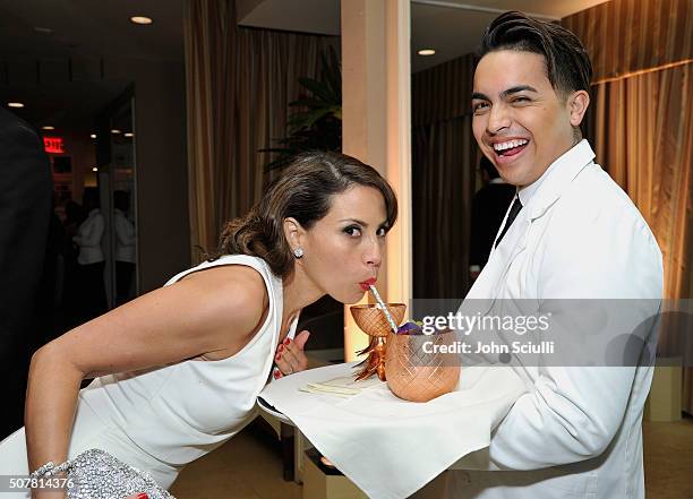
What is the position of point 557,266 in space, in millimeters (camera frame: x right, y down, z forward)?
(343, 28, 1096)

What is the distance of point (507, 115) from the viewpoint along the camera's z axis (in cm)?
127

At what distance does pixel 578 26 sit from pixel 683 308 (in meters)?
1.47

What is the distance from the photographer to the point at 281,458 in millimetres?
3891

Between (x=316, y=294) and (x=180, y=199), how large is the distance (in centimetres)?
698

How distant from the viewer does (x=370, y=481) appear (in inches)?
39.4

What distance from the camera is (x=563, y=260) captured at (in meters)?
1.09

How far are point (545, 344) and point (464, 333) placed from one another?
10.6 inches

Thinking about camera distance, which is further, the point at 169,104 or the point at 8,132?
the point at 169,104

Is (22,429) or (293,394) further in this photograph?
(22,429)

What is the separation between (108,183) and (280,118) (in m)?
4.21

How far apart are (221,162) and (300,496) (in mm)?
3215

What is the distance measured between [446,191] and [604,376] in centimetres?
246

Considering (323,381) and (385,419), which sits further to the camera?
(323,381)

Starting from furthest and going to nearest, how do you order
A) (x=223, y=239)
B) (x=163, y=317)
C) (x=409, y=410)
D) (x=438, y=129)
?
(x=438, y=129), (x=223, y=239), (x=163, y=317), (x=409, y=410)

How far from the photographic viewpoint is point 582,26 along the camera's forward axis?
132 inches

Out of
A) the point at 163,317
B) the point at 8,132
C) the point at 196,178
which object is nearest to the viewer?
the point at 8,132

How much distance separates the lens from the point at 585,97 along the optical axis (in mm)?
1297

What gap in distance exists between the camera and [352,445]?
99 cm

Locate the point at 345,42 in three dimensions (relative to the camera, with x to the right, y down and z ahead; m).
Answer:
(0.00, -1.11, 3.61)

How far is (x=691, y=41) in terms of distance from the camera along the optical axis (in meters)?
2.87

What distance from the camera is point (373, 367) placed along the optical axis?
52.8 inches

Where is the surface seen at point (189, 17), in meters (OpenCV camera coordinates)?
(-1.30, -1.92, 5.58)
